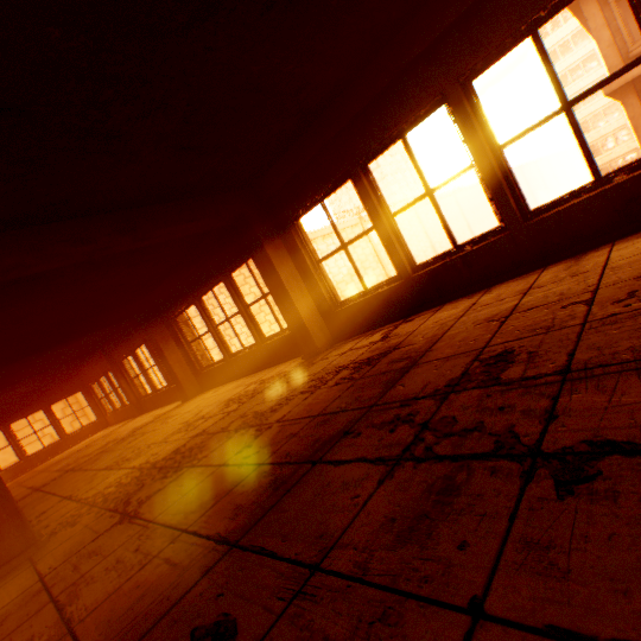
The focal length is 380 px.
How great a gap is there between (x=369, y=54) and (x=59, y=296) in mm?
5580

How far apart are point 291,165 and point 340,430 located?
402 cm

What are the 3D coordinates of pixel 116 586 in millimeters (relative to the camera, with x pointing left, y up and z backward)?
(951, -1250, -1778)

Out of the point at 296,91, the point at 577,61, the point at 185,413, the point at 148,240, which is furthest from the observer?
the point at 577,61

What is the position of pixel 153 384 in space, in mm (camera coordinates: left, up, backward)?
(5197, -1998, -11971)

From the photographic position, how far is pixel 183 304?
869 centimetres

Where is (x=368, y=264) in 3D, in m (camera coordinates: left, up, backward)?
(-8.41, 9.68, -65.65)

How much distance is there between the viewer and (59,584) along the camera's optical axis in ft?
7.09

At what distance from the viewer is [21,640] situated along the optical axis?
175 centimetres

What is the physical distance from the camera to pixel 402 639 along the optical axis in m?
0.83

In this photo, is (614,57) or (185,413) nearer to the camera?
(185,413)

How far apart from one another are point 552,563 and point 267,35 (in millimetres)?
3475

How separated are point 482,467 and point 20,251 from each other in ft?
14.1

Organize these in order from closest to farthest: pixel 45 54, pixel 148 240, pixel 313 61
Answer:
pixel 45 54
pixel 313 61
pixel 148 240

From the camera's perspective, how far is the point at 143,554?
197cm

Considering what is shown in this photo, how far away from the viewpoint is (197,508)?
2205 mm

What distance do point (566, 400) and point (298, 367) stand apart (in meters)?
4.27

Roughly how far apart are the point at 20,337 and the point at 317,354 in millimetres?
5718

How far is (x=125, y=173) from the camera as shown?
3696mm

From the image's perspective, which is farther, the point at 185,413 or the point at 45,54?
the point at 185,413

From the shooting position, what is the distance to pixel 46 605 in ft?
6.48

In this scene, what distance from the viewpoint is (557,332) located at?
6.55ft

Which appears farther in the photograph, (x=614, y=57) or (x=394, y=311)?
(x=614, y=57)
